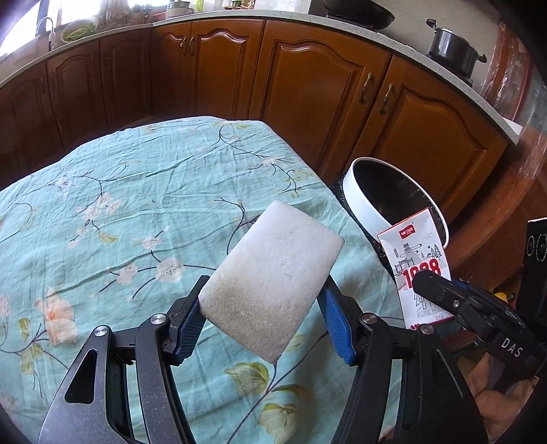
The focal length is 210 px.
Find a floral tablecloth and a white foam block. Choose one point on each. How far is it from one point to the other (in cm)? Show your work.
Floral tablecloth: pixel (136, 191), depth ≈ 22.6 cm
White foam block: pixel (273, 280), depth ≈ 9.7 cm
Difference across the image ≈ 17.5 cm
Depth difference = 22.6 − 9.7 = 12.9 cm
Straight-line distance = √(difference across the image² + depth difference²) = √(17.5² + 12.9²) = 21.7 cm
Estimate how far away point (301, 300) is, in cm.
9.3
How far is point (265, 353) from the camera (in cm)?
8.0
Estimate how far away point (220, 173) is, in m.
0.270
